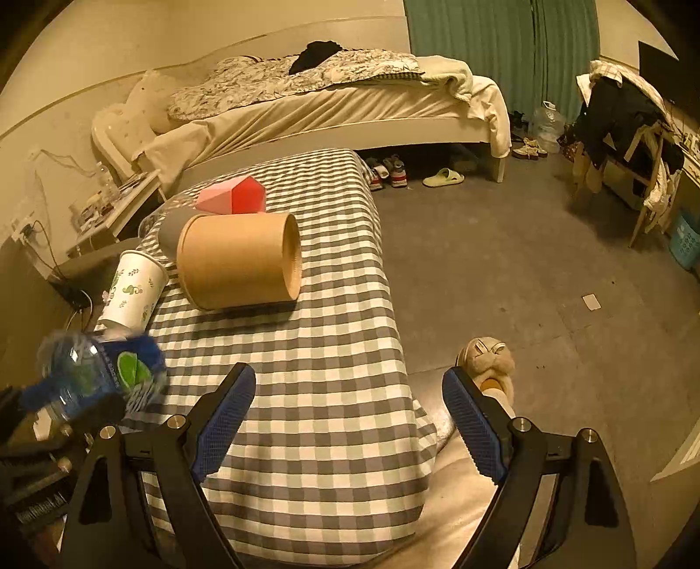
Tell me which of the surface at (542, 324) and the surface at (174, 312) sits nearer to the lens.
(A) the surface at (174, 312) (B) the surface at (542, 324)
A
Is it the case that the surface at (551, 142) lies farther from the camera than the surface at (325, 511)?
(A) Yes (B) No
A
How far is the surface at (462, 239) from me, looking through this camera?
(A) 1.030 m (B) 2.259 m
A
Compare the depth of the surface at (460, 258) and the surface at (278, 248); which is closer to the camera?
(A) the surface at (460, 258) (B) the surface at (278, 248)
B
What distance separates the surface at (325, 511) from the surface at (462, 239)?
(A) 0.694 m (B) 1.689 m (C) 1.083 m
C
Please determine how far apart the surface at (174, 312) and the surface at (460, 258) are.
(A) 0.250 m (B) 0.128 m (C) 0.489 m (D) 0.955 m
D
